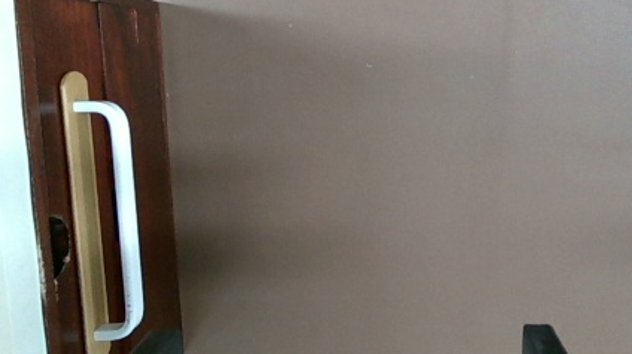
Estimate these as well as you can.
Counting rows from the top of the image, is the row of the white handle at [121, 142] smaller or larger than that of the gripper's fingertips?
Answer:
The row number is smaller for the white handle at [121, 142].
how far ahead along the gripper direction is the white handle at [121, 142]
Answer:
23.4 cm along the approach axis.
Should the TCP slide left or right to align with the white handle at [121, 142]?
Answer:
Left, that's it.
